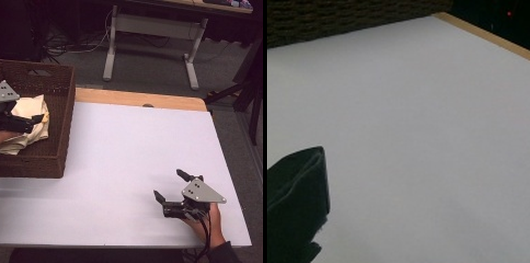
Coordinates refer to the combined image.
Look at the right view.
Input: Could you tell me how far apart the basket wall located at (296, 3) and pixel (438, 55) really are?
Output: roughly 17.1 cm
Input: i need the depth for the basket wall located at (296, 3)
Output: roughly 33.3 cm
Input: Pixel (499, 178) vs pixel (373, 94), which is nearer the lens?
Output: pixel (499, 178)
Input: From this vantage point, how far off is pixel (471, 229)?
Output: roughly 18.6 cm
